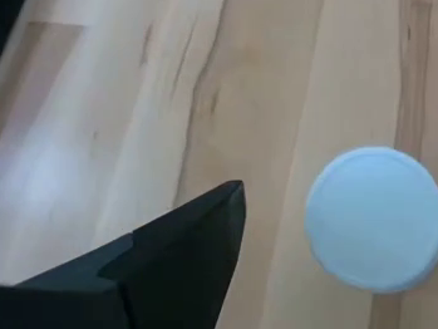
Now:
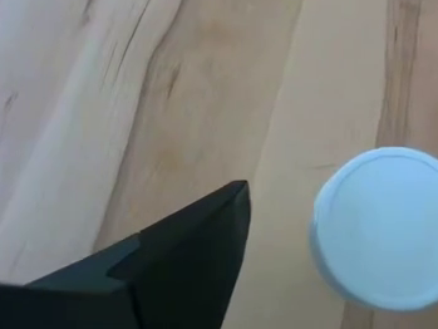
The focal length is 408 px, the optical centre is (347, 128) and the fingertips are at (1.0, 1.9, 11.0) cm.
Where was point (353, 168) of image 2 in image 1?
[333, 169]
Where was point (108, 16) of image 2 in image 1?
[160, 54]
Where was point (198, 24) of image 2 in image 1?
[232, 52]
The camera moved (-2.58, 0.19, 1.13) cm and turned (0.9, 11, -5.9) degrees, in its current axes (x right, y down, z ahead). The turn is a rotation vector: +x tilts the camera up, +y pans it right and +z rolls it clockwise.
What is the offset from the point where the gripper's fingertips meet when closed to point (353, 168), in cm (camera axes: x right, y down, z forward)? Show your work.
In image 1: (333, 169)
Lens distortion: small
With the camera's turn undone = (333, 169) rotated by (-0.9, -11, 5.9) degrees = (248, 171)
Disparity in x = 248 − 353 = -105 px
Pixels from centre = 248 − 347 = -99 px
Depth = (focal length × move right − pixels from centre × move ahead) / disparity = (408 × (-2.58) − (-99) × 1.13) / (-105) = (-1052.64 − (-111.87)) / (-105) = -940.77 / (-105) = 9.0 cm
Right of the camera = (x − centre x) × depth / focal length = (353 − 347) × 9.0 / 408 = 0.1 cm
Down from the camera = (y − centre y) × depth / focal length = (168 − 128) × 9.0 / 408 = 0.9 cm
From the fingertips = (right, down, depth) − fingertips = (0.1, 0.9, 9.0) − (1.0, 1.9, 11.0) = (-0.9, -1.0, -2.0) cm
Would the fingertips close on that exact spot? maybe
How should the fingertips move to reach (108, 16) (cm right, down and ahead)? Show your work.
In image 1: (160, 54)
Lens distortion: small
With the camera's turn undone = (160, 54) rotated by (-0.9, -11, 5.9) degrees = (65, 27)
Disparity in x = 65 − 108 = -43 px
Pixels from centre = 65 − 347 = -282 px
Depth = (focal length × move right − pixels from centre × move ahead) / disparity = (408 × (-2.58) − (-282) × 1.13) / (-43) = (-1052.64 − (-318.66)) / (-43) = -733.98 / (-43) = 17.1 cm
Right of the camera = (x − centre x) × depth / focal length = (108 − 347) × 17.1 / 408 = -10.0 cm
Down from the camera = (y − centre y) × depth / focal length = (16 − 128) × 17.1 / 408 = -4.7 cm
From the fingertips = (right, down, depth) − fingertips = (-10.0, -4.7, 17.1) − (1.0, 1.9, 11.0) = (-11.0, -6.6, 6.1) cm
Would the fingertips close on that exact spot? no
